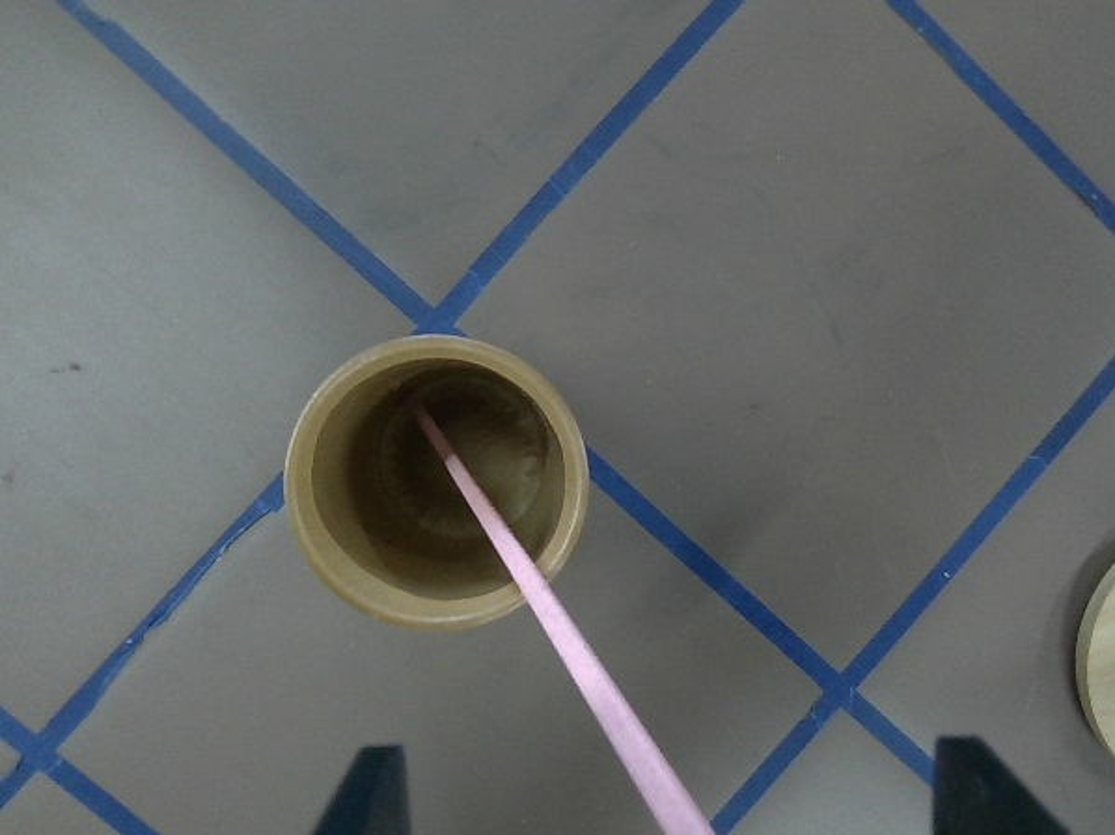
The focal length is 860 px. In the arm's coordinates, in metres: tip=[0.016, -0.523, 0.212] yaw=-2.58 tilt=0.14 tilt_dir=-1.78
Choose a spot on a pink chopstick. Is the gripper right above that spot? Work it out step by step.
Pink chopstick: at (562, 625)
Where the gripper would land: (649, 730)
Error right in the image ≈ -0.016 m
Error up in the image ≈ 0.015 m
Image right, in the arm's axes = (cos(yaw), sin(yaw)) = (cos(-2.58), sin(-2.58)) = (-0.846, -0.533)
Image up, in the arm's axes = (-sin(yaw), cos(yaw)) = (0.533, -0.846)
Move = error right · image right + error up · image up = -0.016 · (-0.846, -0.533) + 0.015 · (0.533, -0.846) = (0.022, -0.004) m
Goal = tip + move = (0.016, -0.523) + (0.022, -0.004) = (0.038, -0.527) m
Length of the move = √(0.022² + (-0.004)²) = 0.022 m
Lined up (within 0.02 m)? 0.022 ≥ 0.02, so no
